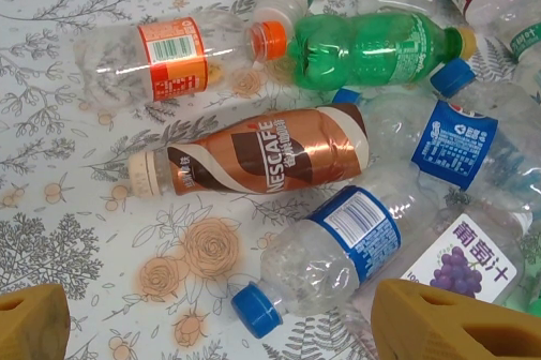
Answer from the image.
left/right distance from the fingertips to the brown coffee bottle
3.5cm right.

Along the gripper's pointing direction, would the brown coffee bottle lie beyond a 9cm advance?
Yes.

